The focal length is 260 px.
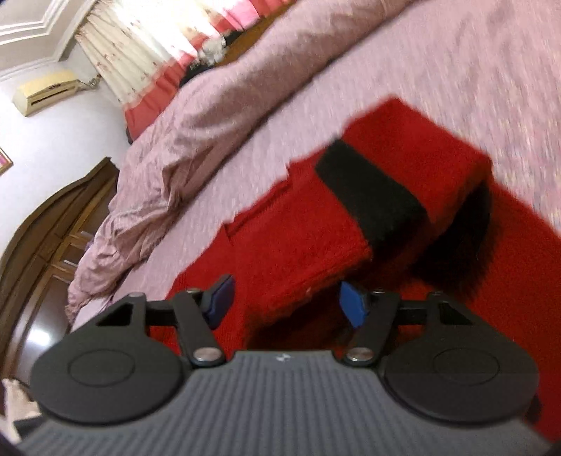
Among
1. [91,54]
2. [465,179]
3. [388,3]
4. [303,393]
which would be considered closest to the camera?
[303,393]

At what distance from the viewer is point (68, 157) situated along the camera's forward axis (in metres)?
1.54

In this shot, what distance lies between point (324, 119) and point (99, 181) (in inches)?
78.89

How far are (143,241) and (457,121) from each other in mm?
784

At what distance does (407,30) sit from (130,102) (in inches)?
106.19

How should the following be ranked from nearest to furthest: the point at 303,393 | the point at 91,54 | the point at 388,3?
1. the point at 303,393
2. the point at 388,3
3. the point at 91,54

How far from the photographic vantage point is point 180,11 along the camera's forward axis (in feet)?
6.10

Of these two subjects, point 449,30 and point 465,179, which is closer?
point 465,179

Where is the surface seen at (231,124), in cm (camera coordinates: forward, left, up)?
(60.6, 13.2, 22.7)

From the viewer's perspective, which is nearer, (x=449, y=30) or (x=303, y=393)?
(x=303, y=393)

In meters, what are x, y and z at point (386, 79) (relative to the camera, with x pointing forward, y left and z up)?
(0.336, -0.156, 0.209)

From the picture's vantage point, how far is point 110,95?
2252 mm

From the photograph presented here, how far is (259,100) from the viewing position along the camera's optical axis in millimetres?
587

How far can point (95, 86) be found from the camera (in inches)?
83.95

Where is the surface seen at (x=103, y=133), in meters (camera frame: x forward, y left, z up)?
(2.014, 1.784, 0.816)

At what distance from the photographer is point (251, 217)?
36.7cm

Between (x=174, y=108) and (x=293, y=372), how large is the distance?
4.097 feet

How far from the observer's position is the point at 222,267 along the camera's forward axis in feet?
1.07

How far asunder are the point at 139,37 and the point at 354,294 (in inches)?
118.02

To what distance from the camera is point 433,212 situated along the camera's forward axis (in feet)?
0.40

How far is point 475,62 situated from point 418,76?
8.7 cm

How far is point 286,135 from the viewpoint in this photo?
0.48 meters
